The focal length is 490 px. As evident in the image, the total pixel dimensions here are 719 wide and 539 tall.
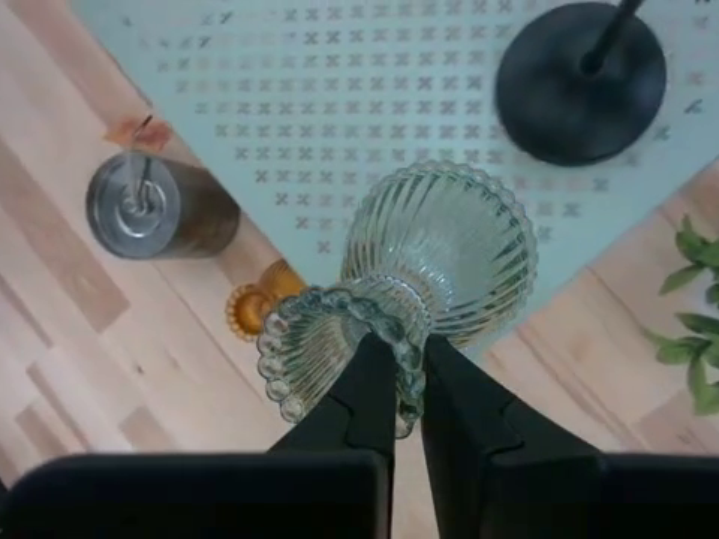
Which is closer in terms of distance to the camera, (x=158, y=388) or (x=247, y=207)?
(x=247, y=207)

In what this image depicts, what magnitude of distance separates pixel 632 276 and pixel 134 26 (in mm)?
358

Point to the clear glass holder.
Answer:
(412, 277)

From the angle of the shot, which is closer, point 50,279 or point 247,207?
point 247,207

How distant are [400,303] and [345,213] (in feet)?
0.398

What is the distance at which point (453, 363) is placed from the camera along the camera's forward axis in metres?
0.087

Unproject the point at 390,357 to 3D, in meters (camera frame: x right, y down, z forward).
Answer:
(0.006, 0.016, 0.091)

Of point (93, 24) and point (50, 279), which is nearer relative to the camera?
point (93, 24)

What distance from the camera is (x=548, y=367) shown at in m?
0.367

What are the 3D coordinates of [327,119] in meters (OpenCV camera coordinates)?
(-0.016, -0.073, 0.236)

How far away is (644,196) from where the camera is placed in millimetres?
208

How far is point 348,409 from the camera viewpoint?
70mm

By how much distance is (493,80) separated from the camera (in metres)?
0.218

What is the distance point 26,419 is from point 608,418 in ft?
1.711

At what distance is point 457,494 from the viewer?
6.9 centimetres

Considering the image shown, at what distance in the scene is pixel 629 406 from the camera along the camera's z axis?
14.08 inches

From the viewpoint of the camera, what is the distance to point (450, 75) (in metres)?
0.223

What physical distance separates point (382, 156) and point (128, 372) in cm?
33.9
